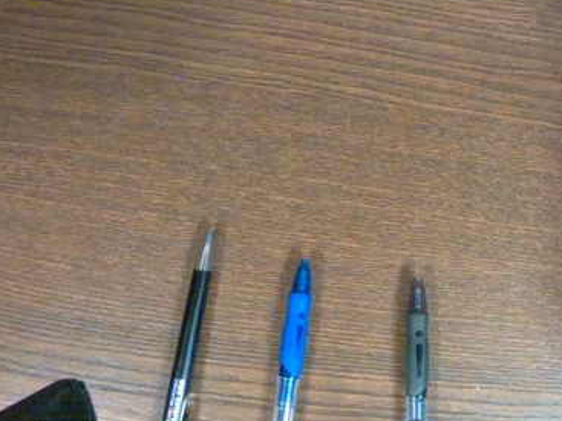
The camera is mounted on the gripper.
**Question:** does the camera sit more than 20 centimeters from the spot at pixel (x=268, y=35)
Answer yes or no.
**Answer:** yes

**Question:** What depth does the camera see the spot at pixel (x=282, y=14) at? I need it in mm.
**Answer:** about 266 millimeters

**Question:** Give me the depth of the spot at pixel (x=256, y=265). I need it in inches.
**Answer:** about 10.1 inches

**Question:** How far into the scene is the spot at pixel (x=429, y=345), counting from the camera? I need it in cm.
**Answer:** about 24.1 centimeters

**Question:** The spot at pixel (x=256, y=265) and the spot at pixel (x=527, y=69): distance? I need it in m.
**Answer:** about 0.173 meters

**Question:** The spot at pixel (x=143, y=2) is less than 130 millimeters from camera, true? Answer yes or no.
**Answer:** no

